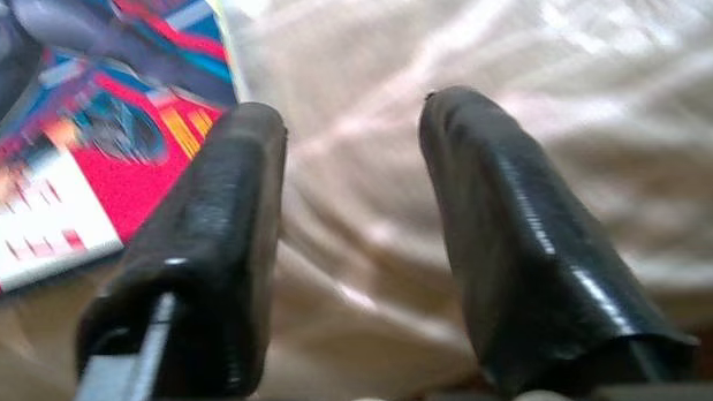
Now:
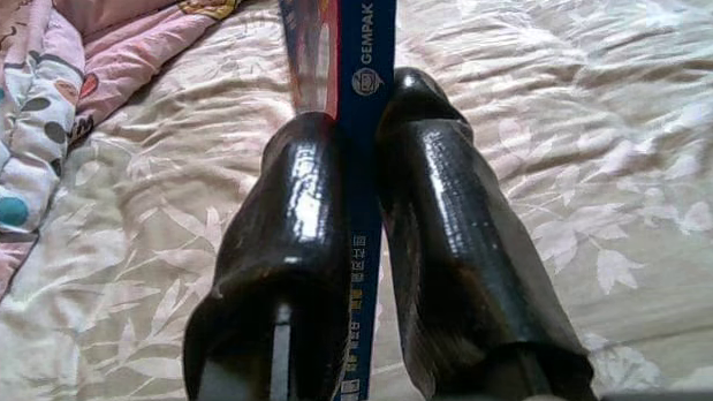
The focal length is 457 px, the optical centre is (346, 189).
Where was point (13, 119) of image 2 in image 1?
out of view
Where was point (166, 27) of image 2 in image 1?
out of view
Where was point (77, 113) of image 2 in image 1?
out of view
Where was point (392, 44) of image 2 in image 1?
moved
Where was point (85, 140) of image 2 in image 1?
out of view
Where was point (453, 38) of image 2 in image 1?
out of view
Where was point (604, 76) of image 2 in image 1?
out of view
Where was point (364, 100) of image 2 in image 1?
moved
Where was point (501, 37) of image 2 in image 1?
out of view
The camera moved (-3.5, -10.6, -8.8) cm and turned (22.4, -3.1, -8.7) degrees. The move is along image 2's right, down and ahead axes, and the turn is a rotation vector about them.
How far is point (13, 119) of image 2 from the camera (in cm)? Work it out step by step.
Same point in image 1: out of view, so can't triangulate
Depth by eye ≈ 41.6 cm
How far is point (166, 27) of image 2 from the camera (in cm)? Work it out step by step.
Same point in image 1: out of view, so can't triangulate
Depth by eye ≈ 54.4 cm
